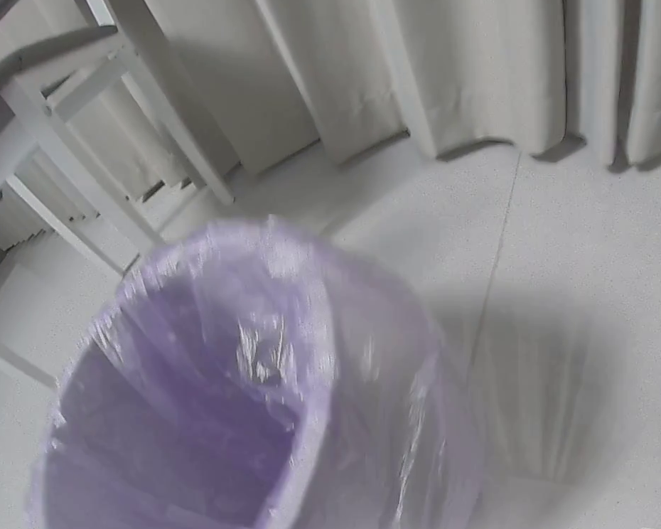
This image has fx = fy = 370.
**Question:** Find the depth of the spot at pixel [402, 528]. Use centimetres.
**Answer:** about 11.7cm

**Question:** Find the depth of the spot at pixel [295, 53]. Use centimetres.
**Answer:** about 59.6cm

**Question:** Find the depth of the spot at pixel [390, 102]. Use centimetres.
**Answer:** about 68.0cm

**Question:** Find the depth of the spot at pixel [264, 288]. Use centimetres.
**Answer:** about 22.1cm

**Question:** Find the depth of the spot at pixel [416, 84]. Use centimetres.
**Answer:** about 52.8cm

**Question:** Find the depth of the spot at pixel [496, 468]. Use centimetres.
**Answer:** about 27.4cm

